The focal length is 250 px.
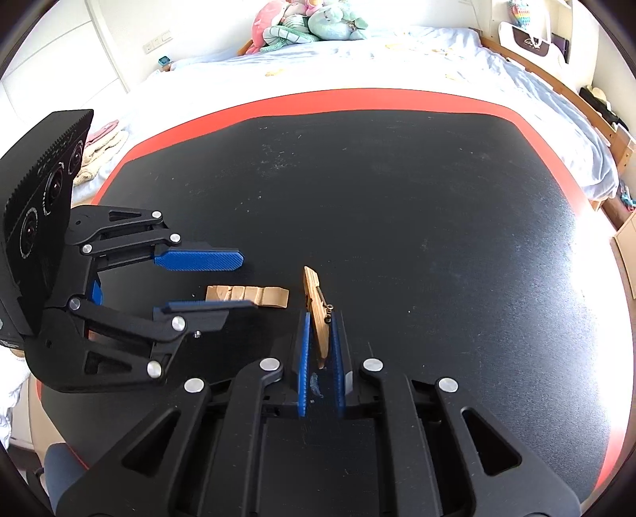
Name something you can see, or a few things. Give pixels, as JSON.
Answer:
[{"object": "metal spring", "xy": [328, 310]}]

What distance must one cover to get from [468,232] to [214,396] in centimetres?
17.4

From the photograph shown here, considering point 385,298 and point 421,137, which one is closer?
point 385,298

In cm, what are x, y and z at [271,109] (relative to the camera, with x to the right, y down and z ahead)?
(-6.3, -20.3, 28.8)

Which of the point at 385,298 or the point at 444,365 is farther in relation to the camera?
the point at 385,298

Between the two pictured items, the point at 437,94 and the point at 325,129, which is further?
the point at 437,94

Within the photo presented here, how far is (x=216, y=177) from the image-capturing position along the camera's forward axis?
224mm

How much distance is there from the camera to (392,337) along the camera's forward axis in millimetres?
125

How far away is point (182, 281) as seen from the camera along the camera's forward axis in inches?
6.59

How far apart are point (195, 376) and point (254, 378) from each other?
0.092 meters

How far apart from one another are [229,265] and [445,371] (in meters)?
0.147

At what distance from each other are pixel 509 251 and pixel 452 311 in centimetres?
6.9

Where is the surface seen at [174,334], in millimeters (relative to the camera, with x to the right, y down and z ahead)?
(-68, 37, 98)

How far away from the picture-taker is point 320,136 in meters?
0.229

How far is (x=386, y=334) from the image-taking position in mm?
127

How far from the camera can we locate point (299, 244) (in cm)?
16.6

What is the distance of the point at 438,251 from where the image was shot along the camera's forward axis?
146 millimetres

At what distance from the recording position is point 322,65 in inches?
21.67
